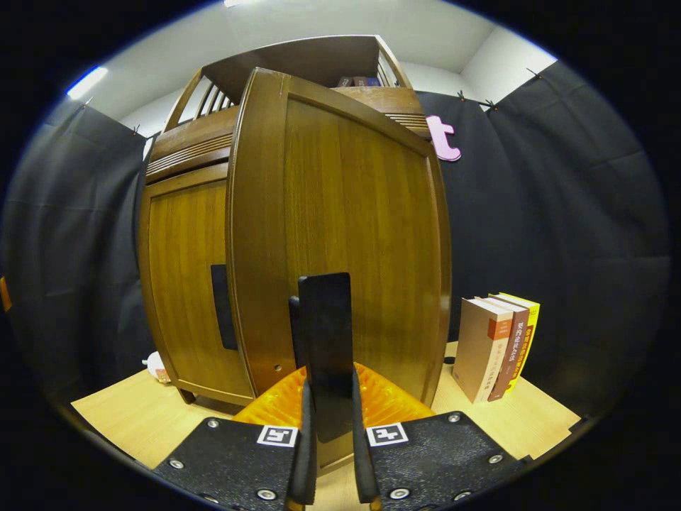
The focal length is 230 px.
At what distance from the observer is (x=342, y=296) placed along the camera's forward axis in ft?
0.40

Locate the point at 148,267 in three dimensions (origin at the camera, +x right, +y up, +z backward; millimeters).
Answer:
(-384, -25, -333)

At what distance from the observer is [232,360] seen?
34.0cm

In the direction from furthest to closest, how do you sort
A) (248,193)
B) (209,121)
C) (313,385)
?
(209,121), (248,193), (313,385)

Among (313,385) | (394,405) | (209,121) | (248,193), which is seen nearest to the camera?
(394,405)

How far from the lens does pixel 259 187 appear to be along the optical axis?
5.77 inches

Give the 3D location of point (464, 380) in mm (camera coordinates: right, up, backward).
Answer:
(336, -368, -446)

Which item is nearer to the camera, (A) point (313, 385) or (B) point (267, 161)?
(A) point (313, 385)

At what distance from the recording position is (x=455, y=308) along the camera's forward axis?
842 mm

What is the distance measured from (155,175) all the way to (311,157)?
1.345 ft

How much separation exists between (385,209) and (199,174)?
0.34m

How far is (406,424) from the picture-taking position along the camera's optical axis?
0.206ft

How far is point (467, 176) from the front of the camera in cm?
84.2

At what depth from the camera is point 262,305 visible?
0.471ft

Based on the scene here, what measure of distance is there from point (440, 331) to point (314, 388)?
0.896ft

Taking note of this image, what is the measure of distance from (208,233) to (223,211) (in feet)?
0.16

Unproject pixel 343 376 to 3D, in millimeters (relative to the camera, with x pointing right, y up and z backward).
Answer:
(3, -82, -118)

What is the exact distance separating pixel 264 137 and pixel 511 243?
1.07 m

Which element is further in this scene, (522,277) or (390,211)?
(522,277)

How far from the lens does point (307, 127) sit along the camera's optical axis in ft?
0.56

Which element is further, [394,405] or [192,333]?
[192,333]

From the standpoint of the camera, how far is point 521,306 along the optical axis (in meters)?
0.35
